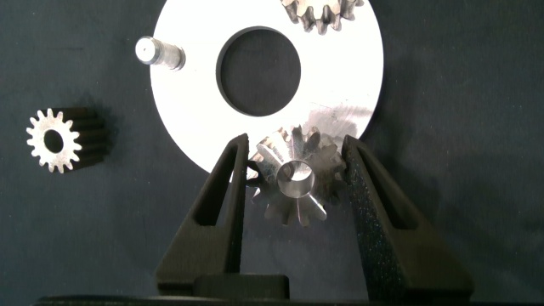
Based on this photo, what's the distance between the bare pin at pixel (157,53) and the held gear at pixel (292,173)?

3.7 in

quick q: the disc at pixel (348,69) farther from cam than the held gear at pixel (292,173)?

yes

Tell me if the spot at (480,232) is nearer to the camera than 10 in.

yes

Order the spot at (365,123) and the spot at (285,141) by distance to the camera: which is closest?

the spot at (285,141)

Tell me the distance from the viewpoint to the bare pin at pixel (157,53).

5.6 in

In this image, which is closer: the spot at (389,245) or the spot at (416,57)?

the spot at (389,245)

